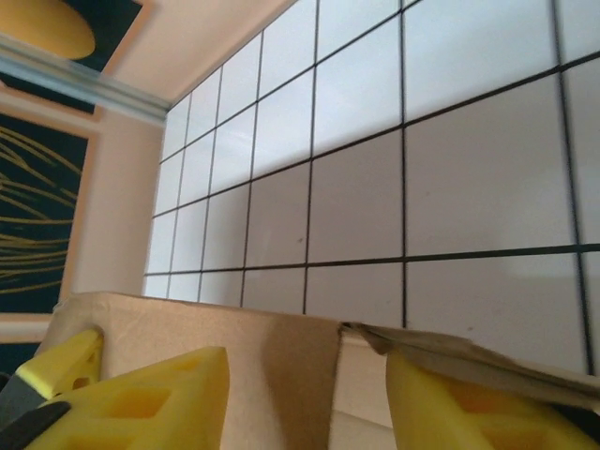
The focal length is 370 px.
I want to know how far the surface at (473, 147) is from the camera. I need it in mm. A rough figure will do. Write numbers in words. Two hundred thirty-two millimetres.
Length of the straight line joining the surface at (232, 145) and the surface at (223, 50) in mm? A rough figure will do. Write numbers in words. One hundred eighty-three millimetres.
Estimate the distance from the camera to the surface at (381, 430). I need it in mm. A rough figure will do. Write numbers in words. Two hundred forty-six millimetres.
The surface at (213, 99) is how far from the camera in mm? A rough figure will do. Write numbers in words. Five hundred forty millimetres.
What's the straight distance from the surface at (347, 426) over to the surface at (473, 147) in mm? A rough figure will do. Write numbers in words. Two hundred eleven millimetres.
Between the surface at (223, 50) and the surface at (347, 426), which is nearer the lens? The surface at (347, 426).
